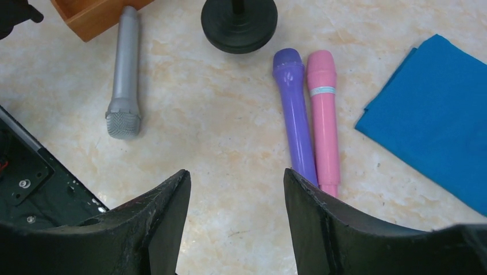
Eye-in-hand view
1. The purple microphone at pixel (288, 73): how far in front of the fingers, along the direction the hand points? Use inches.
Around 8.9 inches to go.
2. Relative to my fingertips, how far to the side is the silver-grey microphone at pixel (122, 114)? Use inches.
About 6.6 inches to the left, I think.
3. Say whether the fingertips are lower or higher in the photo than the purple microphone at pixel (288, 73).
The fingertips are lower in the photo.
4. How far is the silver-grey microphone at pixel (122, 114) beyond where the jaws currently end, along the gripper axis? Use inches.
Close to 6.9 inches.
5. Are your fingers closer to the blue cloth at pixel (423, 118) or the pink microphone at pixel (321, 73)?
That's the pink microphone.
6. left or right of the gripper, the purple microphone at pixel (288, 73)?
Right, no doubt.
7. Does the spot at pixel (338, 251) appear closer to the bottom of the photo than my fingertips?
Yes.
